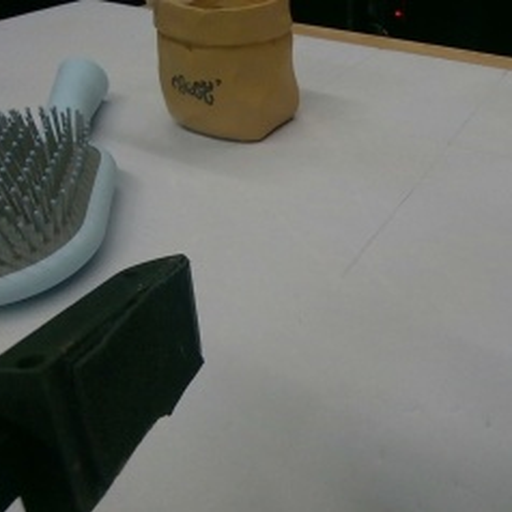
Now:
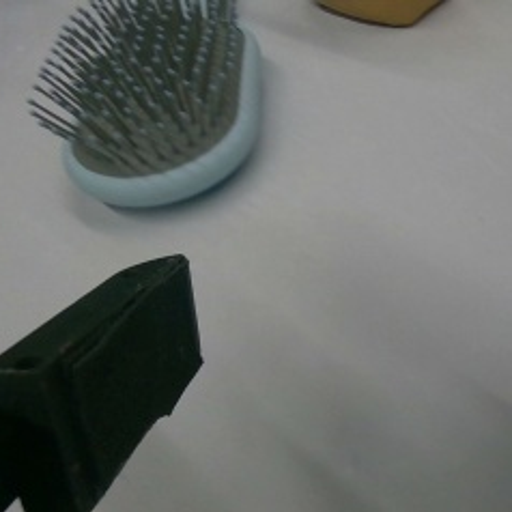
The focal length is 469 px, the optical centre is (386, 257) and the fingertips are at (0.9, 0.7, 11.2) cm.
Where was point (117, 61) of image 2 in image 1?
out of view
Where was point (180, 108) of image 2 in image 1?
[24, 219]
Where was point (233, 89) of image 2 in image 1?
[82, 200]
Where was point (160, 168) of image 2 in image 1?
[0, 273]
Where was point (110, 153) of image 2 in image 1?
out of view
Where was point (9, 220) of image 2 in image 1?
out of view
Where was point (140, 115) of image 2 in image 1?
out of view
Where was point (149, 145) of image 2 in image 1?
out of view
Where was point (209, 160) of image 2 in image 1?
[52, 262]
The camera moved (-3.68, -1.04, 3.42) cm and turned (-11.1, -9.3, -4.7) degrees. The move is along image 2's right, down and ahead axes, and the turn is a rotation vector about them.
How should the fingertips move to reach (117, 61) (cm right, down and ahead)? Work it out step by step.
Same point in image 1: out of view, so can't triangulate
Depth by eye: about 16.9 cm
Right of the camera: about -9.8 cm
Down from the camera: about -7.2 cm
Offset = (right, down, depth) - fingertips = (-9.8, -7.2, 16.9) - (0.9, 0.7, 11.2) = (-10.7, -7.9, 5.7) cm
Between the fingers? no
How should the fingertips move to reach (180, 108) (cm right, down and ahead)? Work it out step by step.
Same point in image 1: (24, 219)
Lens distortion: small
Without the rotation = (24, 219) rotated by (11.1, 9.3, 4.7) degrees = (129, 109)
Shift in x = 129 - 180 = -51 px
Pixels from centre = 129 - 386 = -257 px
Depth = (focal length * move right - pixels from centre * move ahead) / shift = (469 * (-3.68) - (-257) * 3.42) / (-51) = (-1725.92 - (-878.94)) / (-51) = -846.98 / (-51) = 16.6 cm
Right of the camera = (x - centre x) * depth / focal length = (180 - 386) * 16.6 / 469 = -7.3 cm
Down from the camera = (y - centre y) * depth / focal length = (108 - 257) * 16.6 / 469 = -5.3 cm
Offset = (right, down, depth) - fingertips = (-7.3, -5.3, 16.6) - (0.9, 0.7, 11.2) = (-8.2, -6.0, 5.4) cm
Between the fingers? no
